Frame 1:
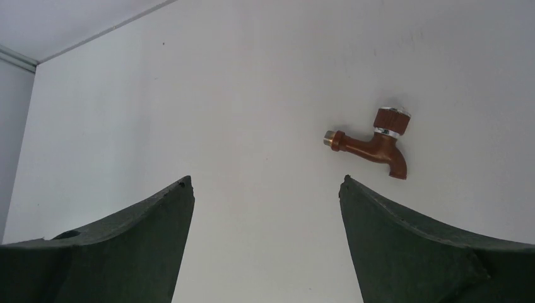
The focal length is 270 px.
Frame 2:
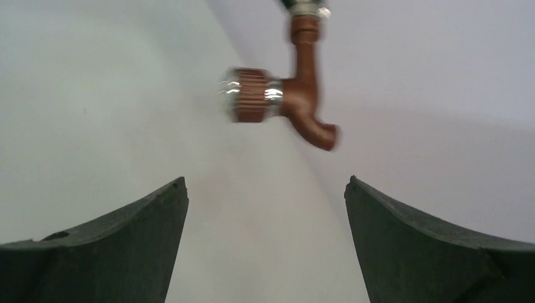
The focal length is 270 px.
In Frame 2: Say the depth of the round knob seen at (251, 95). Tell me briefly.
17.3 centimeters or so.

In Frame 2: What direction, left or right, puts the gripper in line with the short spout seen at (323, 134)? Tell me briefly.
Hmm, right.

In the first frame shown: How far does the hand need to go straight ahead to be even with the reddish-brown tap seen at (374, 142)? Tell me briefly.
13.2 centimeters forward.

